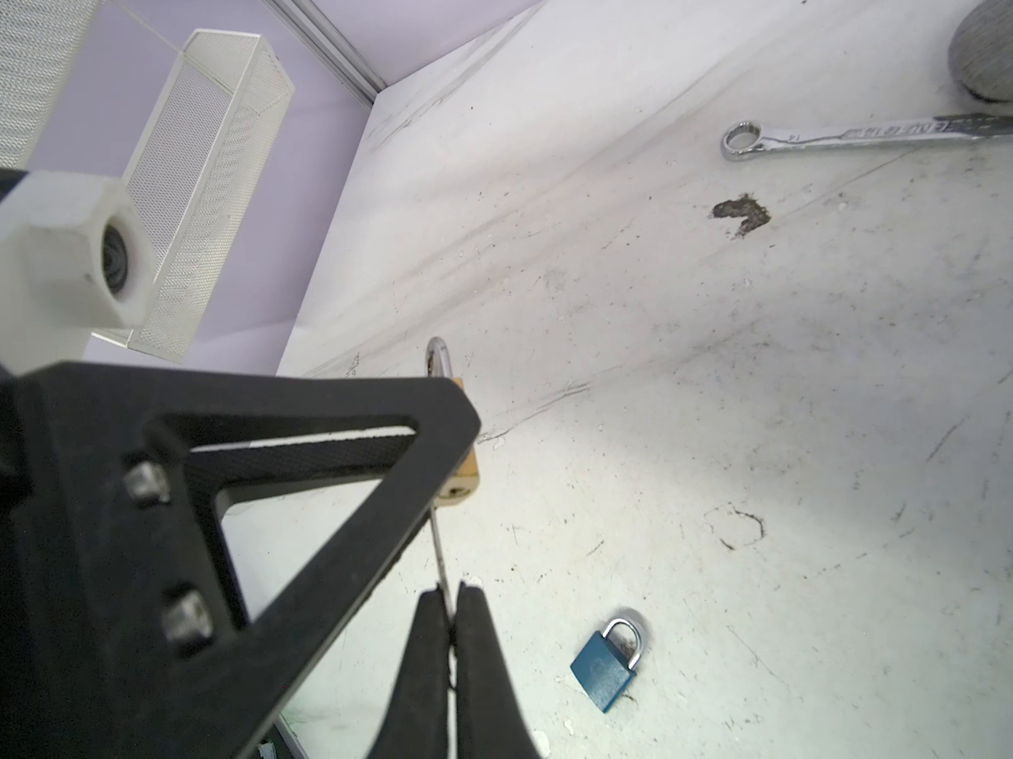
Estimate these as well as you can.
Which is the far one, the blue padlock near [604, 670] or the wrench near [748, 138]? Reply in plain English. Ranking the blue padlock near [604, 670] and the wrench near [748, 138] by depth, the farther comes out as the wrench.
